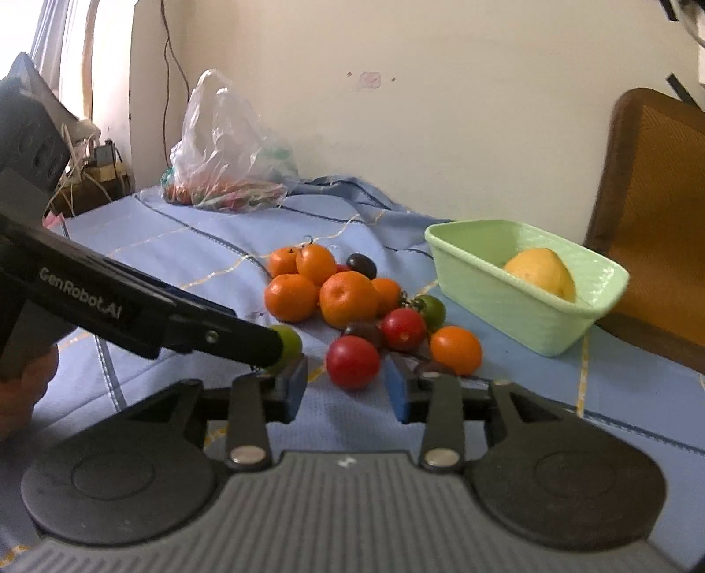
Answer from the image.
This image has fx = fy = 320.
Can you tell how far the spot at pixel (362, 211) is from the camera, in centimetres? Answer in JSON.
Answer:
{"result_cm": 48}
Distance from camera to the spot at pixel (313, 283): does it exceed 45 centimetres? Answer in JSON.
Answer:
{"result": false}
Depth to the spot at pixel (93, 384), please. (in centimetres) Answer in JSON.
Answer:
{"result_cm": 16}
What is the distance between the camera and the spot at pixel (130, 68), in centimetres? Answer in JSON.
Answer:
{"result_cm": 53}
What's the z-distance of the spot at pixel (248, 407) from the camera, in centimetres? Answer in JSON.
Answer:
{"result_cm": 8}
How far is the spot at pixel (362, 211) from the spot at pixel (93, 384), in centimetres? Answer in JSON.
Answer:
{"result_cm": 41}
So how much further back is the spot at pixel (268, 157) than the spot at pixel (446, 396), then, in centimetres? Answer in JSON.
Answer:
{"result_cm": 41}
